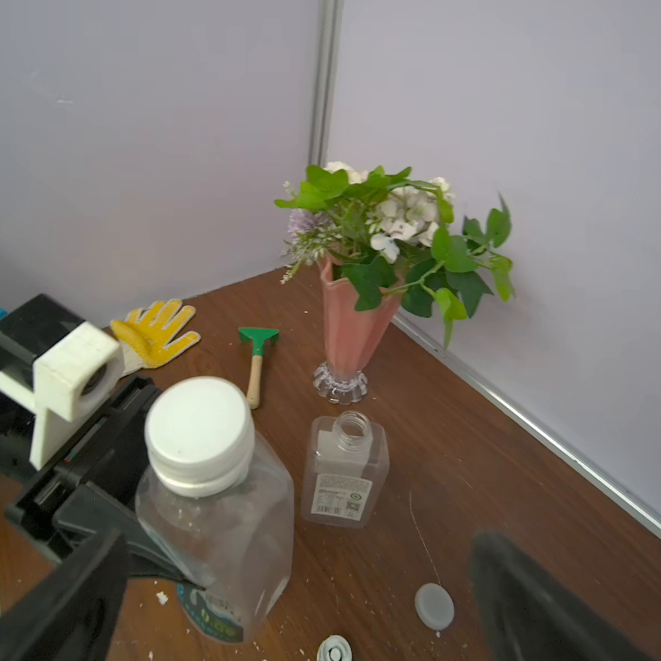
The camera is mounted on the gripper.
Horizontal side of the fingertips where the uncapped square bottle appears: right
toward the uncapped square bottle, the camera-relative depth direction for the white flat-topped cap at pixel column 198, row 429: farther
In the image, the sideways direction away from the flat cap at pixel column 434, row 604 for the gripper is left.
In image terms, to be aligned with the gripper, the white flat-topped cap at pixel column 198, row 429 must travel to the right.
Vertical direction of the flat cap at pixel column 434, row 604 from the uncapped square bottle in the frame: down
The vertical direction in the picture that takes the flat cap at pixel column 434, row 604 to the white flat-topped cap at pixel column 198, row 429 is up.
